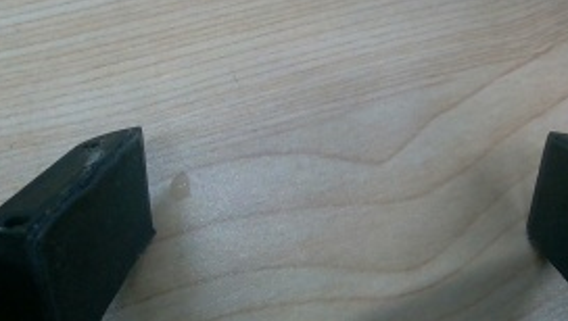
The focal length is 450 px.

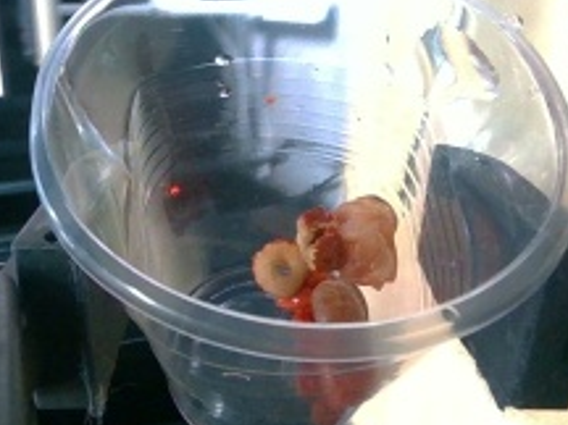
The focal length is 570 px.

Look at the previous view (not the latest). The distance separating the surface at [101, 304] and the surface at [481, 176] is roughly 3 in.
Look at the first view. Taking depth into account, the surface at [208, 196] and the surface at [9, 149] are 2 in apart.
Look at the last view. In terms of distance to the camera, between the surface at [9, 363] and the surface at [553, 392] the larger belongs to the surface at [553, 392].
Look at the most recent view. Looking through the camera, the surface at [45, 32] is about 52 in away.
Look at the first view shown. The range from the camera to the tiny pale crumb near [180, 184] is 4 in.
